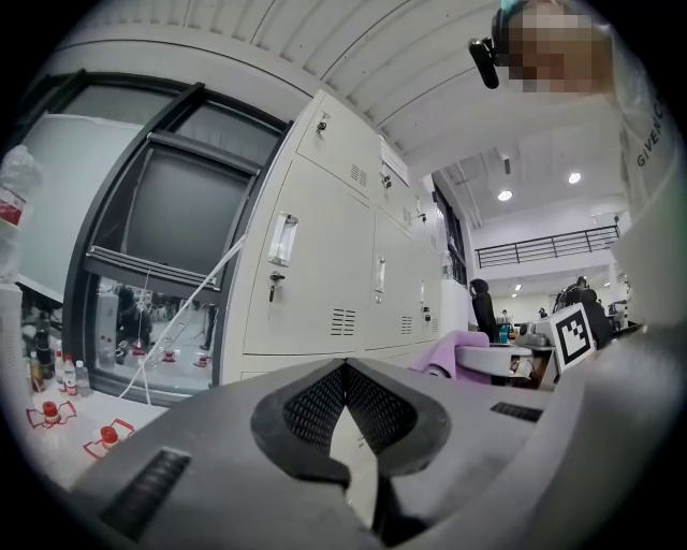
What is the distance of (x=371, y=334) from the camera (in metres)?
0.430

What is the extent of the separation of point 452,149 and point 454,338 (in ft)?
6.427

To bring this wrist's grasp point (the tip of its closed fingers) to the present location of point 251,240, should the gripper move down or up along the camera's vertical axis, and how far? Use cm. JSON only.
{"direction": "up", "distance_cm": 11.7}

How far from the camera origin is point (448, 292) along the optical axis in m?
0.826

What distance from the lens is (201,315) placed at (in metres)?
0.714

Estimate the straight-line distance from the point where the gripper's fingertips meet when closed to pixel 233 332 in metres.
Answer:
0.226

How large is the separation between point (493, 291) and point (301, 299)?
6.519 m

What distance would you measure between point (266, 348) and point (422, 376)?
26.6 cm

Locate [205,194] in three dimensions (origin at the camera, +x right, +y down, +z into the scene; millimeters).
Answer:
(-881, -511, 779)

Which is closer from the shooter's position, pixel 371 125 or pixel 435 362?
pixel 435 362

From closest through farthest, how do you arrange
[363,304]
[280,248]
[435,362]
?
[435,362] < [280,248] < [363,304]

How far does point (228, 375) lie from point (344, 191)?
0.495 metres

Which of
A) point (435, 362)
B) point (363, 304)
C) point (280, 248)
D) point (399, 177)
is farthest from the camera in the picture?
point (399, 177)

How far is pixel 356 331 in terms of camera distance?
15.61 inches

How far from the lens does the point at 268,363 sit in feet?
0.838

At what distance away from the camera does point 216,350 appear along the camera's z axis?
0.687 metres

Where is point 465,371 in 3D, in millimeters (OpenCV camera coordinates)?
(166, 132, 172)

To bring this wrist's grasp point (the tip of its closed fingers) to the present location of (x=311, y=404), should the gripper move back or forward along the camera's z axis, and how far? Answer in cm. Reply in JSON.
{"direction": "back", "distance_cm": 4.0}

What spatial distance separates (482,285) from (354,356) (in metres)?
1.597

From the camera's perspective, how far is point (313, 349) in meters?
0.317

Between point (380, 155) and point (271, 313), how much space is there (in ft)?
2.411

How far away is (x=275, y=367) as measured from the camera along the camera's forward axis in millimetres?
261

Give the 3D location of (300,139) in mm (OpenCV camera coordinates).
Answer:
(-118, -363, 349)

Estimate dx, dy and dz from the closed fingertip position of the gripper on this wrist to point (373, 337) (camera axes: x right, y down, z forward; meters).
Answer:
(0.072, 0.121, 0.322)

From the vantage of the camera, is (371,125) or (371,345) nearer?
(371,345)

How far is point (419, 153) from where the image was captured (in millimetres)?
1506
